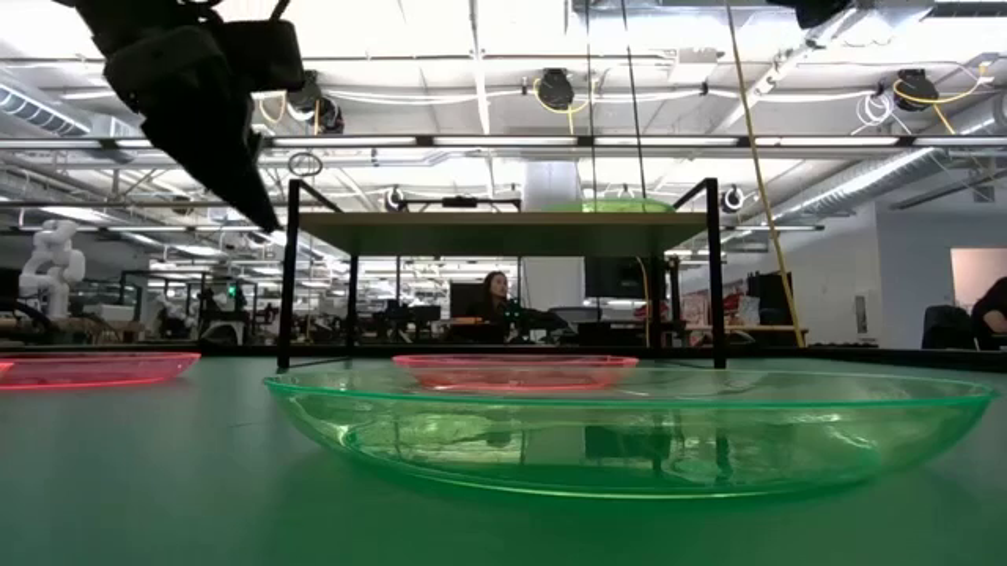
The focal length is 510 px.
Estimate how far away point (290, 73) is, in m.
0.367
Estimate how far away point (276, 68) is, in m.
0.356
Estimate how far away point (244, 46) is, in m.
0.336
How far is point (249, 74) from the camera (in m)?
0.357
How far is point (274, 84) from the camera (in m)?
0.378
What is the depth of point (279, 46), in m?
0.344
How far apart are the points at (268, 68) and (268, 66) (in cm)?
0.2
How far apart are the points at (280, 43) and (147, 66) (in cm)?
10.6
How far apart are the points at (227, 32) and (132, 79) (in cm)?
10.1
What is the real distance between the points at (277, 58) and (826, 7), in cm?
36.3
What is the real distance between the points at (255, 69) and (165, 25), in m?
0.093
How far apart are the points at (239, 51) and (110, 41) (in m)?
0.090
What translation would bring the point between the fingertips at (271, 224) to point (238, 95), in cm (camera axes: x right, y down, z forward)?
0.2, -7.2, -4.8
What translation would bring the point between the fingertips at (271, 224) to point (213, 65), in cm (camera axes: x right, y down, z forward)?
-2.3, -9.7, -3.1
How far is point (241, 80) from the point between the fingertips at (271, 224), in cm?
10.5
